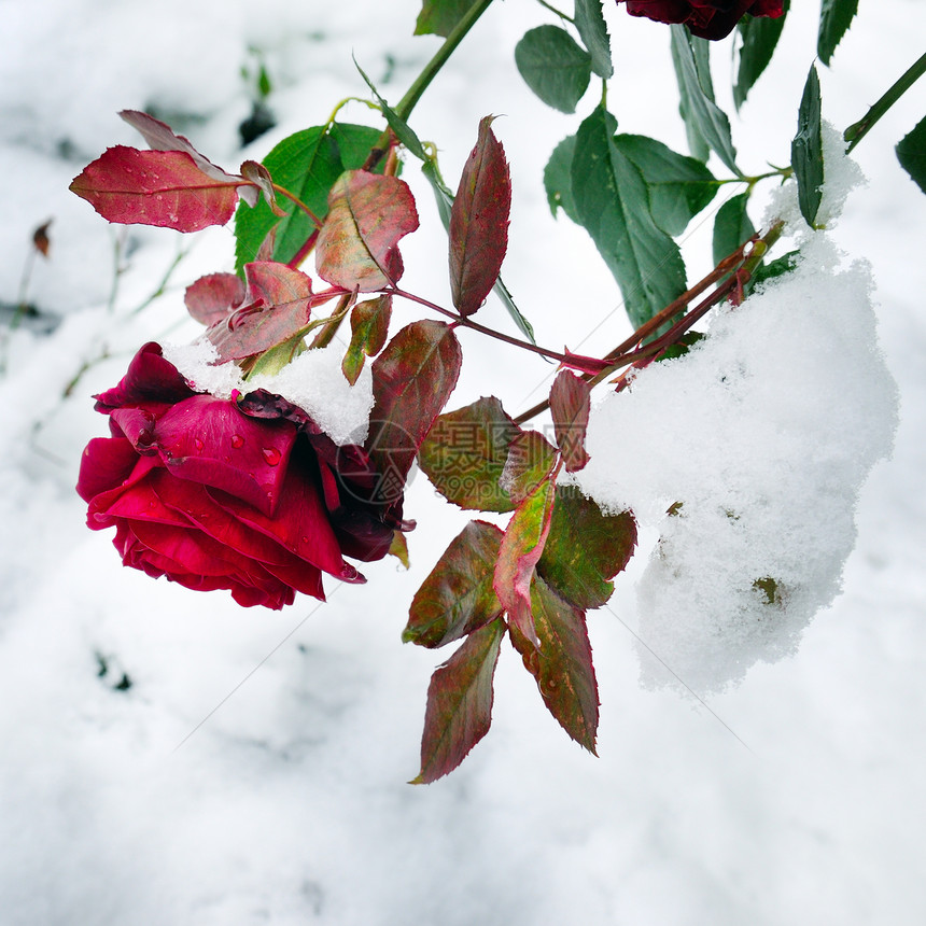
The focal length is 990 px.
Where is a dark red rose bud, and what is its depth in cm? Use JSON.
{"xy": [226, 489], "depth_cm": 23.6}
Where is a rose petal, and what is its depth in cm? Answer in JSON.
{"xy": [226, 449], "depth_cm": 23.5}
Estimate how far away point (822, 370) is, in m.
0.25
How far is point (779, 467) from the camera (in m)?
0.24
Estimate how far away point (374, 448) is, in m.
0.25
